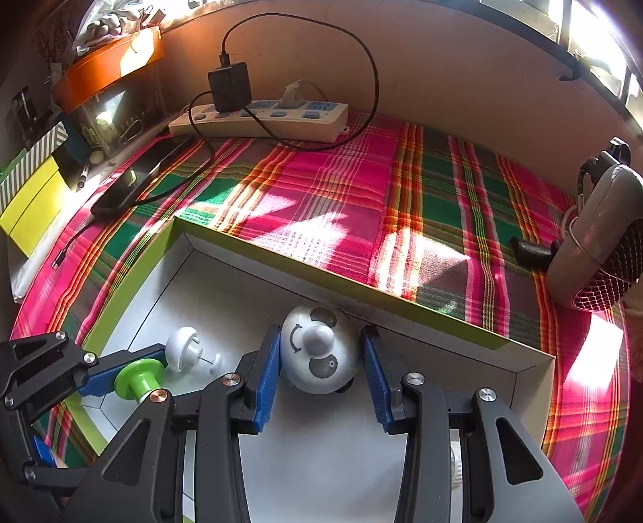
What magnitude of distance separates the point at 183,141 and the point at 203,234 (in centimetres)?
22.2

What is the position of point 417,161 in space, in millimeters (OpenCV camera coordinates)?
(104, -115, 231)

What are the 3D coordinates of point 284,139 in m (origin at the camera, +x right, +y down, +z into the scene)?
(-0.040, -0.148, 0.252)

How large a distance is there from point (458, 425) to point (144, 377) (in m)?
0.137

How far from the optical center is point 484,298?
142 mm

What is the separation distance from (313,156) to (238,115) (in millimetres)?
126

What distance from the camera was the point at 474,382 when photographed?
110 mm

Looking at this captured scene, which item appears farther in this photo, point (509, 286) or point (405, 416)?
point (509, 286)

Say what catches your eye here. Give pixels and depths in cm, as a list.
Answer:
- panda toy (320, 348): 10.2 cm

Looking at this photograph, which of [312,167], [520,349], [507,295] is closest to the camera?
[520,349]

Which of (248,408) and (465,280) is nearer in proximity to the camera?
(248,408)

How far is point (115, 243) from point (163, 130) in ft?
0.888

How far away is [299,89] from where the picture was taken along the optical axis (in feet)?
0.821

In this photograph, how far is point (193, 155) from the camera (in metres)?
0.250

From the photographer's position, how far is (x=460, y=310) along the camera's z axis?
0.138 m

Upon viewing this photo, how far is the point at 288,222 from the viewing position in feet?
0.585

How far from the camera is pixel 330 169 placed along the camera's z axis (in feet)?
0.709

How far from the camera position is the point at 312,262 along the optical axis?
0.158 metres
